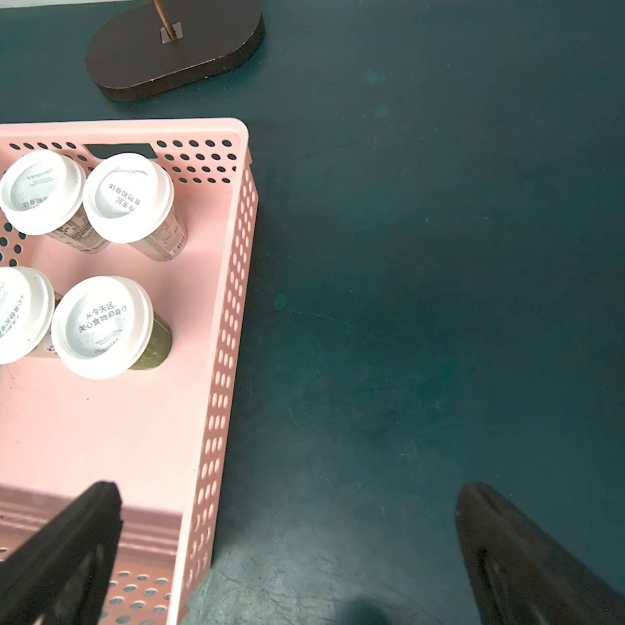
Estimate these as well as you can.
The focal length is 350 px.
Suppose a half-photo thumbnail must include the yogurt lid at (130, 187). Which half, left or right, should it show?
left
Dragging a cursor across the photo from the right edge to the left edge, which would it pass first, the yogurt lid or the white-lidded yogurt cup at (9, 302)?
the yogurt lid
Which of the yogurt lid or the white-lidded yogurt cup sits with a smaller gap to the image's upper border?
the yogurt lid
Going to the white-lidded yogurt cup and then back again, does the gripper move leftward first, in the camera's view?
yes
